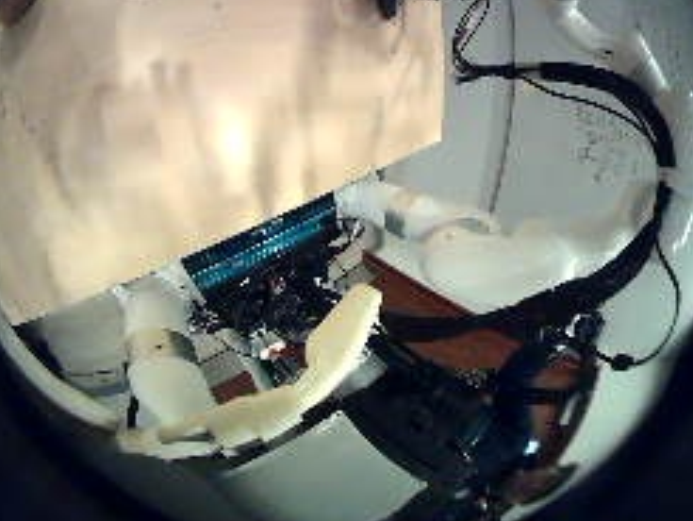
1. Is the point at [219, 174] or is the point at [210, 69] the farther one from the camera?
point at [219, 174]
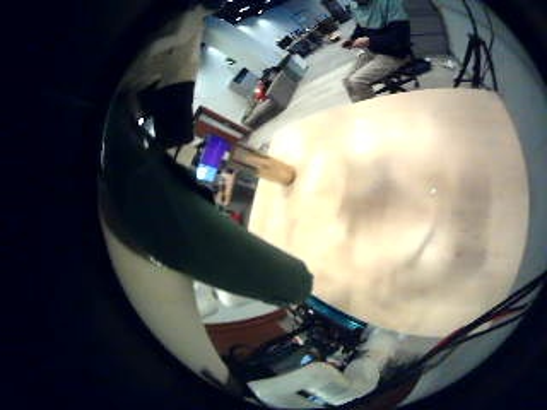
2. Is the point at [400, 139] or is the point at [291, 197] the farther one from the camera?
point at [291, 197]
